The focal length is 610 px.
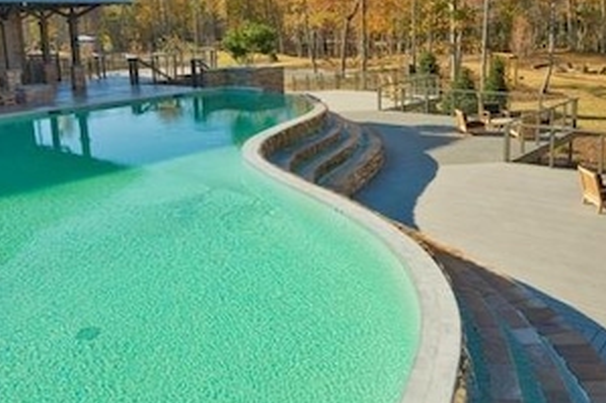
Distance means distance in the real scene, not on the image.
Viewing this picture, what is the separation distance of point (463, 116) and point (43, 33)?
13.4 metres

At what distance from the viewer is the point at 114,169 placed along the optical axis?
35.5 feet

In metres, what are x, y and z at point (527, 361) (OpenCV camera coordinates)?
(1.66, 1.16, 4.53)

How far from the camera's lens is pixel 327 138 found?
1187 centimetres

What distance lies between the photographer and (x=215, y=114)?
15.9 m

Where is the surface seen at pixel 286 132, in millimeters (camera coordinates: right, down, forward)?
(-271, -1267, 10900)

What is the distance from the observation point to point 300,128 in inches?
451

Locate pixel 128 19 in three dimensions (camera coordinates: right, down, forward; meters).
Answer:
(-13.40, -14.25, 47.07)

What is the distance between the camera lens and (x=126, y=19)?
47.1 metres

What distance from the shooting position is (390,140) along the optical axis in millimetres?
13535

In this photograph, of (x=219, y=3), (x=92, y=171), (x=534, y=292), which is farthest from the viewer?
(x=219, y=3)

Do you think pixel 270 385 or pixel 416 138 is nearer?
pixel 270 385

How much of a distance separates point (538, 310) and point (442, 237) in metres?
2.40

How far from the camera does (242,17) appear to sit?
42630 millimetres

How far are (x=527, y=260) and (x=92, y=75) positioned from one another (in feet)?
67.2

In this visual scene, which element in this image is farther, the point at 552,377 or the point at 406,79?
the point at 406,79

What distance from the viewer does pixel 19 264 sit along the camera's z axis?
22.5ft

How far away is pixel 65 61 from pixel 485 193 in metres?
20.5

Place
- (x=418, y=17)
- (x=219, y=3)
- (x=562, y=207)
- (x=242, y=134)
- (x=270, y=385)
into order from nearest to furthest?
(x=270, y=385), (x=562, y=207), (x=242, y=134), (x=418, y=17), (x=219, y=3)

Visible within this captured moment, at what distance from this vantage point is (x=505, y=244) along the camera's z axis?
7.68 meters

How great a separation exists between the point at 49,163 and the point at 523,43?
110 feet

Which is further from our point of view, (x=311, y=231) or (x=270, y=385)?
(x=311, y=231)

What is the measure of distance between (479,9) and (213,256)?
23.0 metres
